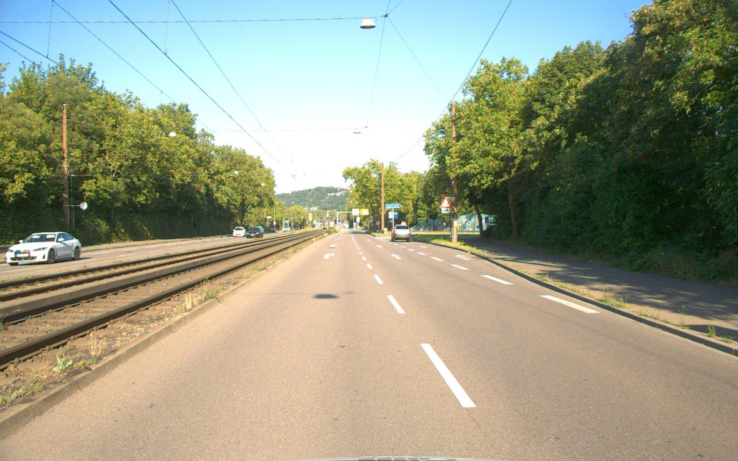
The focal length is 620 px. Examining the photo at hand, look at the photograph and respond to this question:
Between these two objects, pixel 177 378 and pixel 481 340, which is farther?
pixel 481 340

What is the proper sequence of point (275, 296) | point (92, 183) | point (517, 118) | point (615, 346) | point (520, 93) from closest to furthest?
point (615, 346) < point (275, 296) < point (517, 118) < point (520, 93) < point (92, 183)

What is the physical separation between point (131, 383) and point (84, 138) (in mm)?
63350

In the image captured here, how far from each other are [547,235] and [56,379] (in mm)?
32576

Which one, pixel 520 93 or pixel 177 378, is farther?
pixel 520 93

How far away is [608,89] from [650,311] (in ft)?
69.2

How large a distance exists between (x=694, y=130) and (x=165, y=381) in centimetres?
2038

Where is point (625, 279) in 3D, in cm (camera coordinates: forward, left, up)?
(1600, -647, -131)

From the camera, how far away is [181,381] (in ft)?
19.5

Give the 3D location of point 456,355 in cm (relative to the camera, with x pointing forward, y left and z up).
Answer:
(730, -95, -145)

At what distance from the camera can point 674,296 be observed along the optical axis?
12268mm

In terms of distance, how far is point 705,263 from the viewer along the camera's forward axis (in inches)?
656

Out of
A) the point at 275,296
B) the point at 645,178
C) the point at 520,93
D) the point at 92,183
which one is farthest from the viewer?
the point at 92,183

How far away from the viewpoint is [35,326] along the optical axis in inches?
351

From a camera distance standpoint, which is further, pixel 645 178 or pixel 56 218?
pixel 56 218

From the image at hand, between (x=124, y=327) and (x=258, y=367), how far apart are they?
266 centimetres

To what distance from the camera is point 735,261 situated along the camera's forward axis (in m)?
15.5

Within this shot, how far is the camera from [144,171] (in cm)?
6881

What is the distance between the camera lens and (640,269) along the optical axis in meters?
19.1

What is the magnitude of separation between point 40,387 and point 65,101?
6204cm

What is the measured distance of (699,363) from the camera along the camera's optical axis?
6840 mm

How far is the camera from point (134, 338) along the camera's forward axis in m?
7.39

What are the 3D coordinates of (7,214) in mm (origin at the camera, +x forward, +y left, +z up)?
(41795, 24765, 803)
